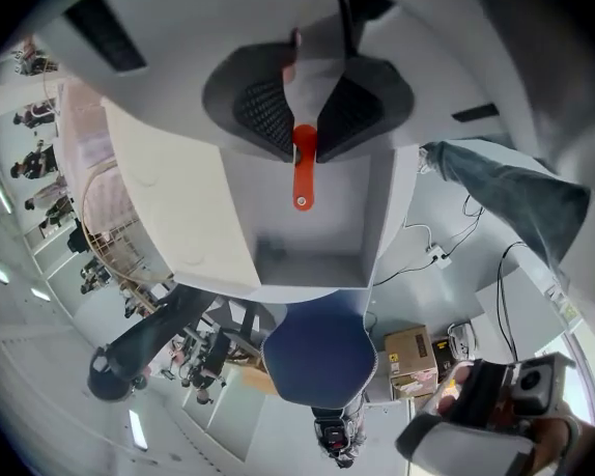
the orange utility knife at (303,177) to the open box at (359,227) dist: 98 millimeters
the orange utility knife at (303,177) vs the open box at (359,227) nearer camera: the orange utility knife
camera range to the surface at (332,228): 177 millimeters
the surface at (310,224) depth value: 180 millimeters
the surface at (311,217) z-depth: 175 millimeters
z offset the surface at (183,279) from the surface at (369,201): 32 millimeters
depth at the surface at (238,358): 2611 millimeters
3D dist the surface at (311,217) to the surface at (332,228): 27 millimeters
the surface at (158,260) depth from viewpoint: 1967 millimeters
